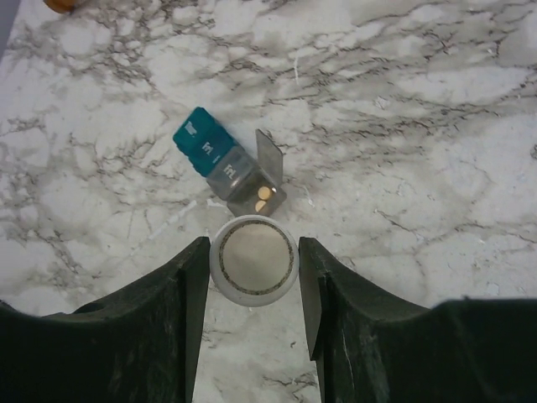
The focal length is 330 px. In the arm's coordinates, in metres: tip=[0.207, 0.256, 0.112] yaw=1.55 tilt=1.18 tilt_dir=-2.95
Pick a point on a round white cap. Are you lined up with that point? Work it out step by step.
Round white cap: pixel (253, 261)
Going straight down, the gripper lands at: (254, 243)
Error right in the picture: about 0.003 m
Error up in the picture: about -0.008 m
Picture right, in the arm's axes = (cos(yaw), sin(yaw)) = (cos(1.55), sin(1.55)) = (0.021, 1.000)
Picture up, in the arm's axes = (-sin(yaw), cos(yaw)) = (-1.000, 0.021)
Move = error right * picture right + error up * picture up = 0.003 * (0.021, 1.000) + (-0.008) * (-1.000, 0.021) = (0.008, 0.003) m
Goal = tip + move = (0.207, 0.256) + (0.008, 0.003) = (0.215, 0.259) m
Distance to move = sqrt(0.008^2 + 0.003^2) = 0.009 m
Lined up (within 0.02 m)? 0.009 < 0.02, so yes
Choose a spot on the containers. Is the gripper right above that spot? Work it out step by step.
Containers: pixel (220, 158)
Going straight down, the gripper lands at: (254, 243)
Error right in the picture: about -0.072 m
Error up in the picture: about 0.082 m
Picture right, in the arm's axes = (cos(yaw), sin(yaw)) = (cos(1.55), sin(1.55)) = (0.021, 1.000)
Picture up, in the arm's axes = (-sin(yaw), cos(yaw)) = (-1.000, 0.021)
Move = error right * picture right + error up * picture up = -0.072 * (0.021, 1.000) + 0.082 * (-1.000, 0.021) = (-0.084, -0.070) m
Goal = tip + move = (0.207, 0.256) + (-0.084, -0.070) = (0.123, 0.186) m
Distance to move = sqrt((-0.084)^2 + (-0.070)^2) = 0.109 m
Lined up (within 0.02 m)? 0.109 >= 0.02, so no
